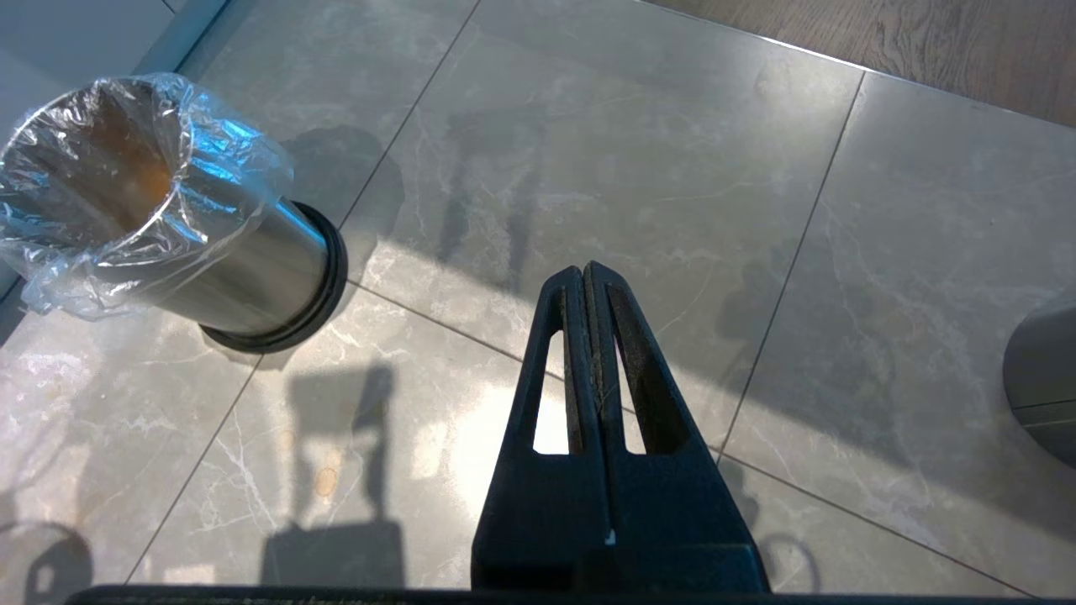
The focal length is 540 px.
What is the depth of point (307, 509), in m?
0.67
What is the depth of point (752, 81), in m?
0.77
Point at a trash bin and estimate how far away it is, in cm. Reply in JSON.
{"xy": [151, 219], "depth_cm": 46.7}
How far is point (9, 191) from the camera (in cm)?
50.6
